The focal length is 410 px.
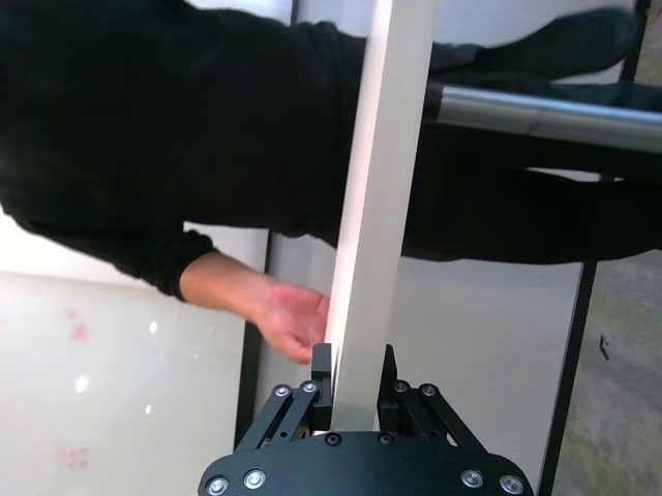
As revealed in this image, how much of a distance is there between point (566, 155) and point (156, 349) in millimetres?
1180

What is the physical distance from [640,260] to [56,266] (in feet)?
5.441

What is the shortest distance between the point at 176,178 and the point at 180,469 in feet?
3.678

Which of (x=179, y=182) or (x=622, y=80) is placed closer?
(x=179, y=182)

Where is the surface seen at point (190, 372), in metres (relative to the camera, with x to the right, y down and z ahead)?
(-0.421, 0.374, 1.256)

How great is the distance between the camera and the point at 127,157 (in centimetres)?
53.3

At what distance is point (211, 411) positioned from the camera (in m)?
1.274

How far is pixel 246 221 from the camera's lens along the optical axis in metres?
0.671

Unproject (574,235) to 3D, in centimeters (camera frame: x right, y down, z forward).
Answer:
(42.2, -2.9, 68.4)

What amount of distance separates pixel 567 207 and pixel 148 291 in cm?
110.6

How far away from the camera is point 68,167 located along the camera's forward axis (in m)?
0.523

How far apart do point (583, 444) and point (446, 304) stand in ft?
1.907

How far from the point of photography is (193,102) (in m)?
0.523

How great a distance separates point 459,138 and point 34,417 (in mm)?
1479

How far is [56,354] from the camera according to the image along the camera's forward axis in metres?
1.247

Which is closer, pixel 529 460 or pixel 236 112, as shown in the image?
pixel 236 112

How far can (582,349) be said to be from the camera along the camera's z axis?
1256 mm

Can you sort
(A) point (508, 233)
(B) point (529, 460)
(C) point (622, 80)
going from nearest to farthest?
(A) point (508, 233) → (C) point (622, 80) → (B) point (529, 460)

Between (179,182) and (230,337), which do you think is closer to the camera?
(179,182)

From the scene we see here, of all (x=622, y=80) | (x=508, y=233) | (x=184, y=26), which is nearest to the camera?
(x=184, y=26)

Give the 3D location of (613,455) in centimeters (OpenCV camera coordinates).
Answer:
(77.8, 55.0, 108.8)

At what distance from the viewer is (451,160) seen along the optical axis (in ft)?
2.110

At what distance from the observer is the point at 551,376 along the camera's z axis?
51.12 inches
